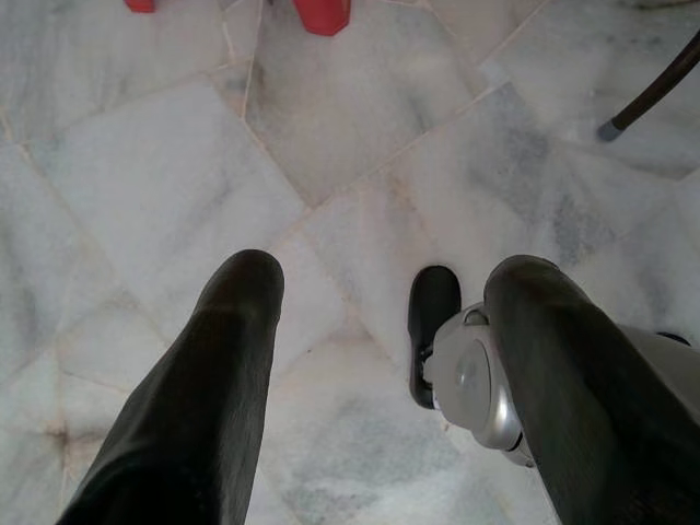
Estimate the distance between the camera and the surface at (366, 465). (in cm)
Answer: 63.3 cm.
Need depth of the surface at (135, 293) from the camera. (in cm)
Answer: 66.1 cm.
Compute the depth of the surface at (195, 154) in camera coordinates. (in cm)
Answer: 65.6 cm.
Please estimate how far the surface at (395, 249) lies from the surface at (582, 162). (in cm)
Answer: 28.9 cm.
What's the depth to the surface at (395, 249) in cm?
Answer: 63.6 cm.
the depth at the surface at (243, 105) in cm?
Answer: 65.2 cm.
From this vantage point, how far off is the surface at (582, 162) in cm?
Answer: 62.1 cm.
